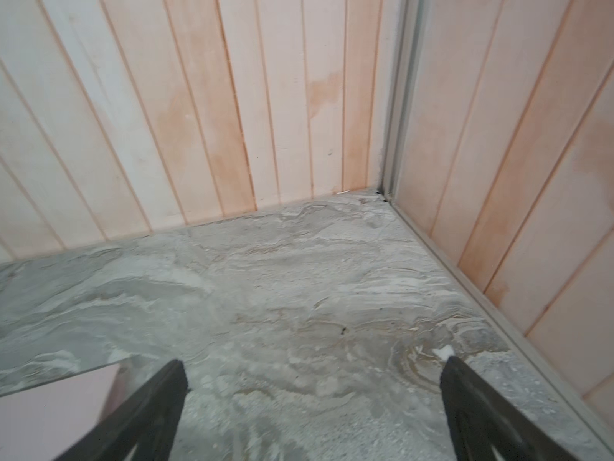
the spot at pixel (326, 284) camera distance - 35.4 cm
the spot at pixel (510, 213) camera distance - 31.9 cm
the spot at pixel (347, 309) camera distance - 32.2 cm
